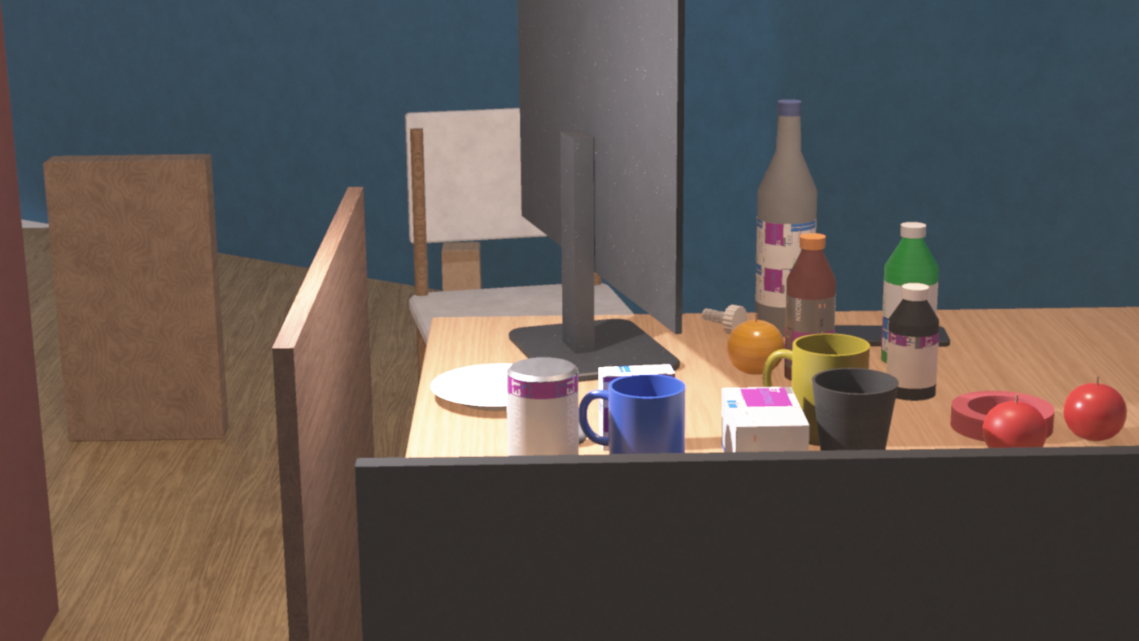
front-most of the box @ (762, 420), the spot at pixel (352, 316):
the box @ (762, 420)
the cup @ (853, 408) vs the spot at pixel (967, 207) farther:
the spot at pixel (967, 207)
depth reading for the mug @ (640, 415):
1.82 m
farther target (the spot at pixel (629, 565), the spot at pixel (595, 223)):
the spot at pixel (595, 223)
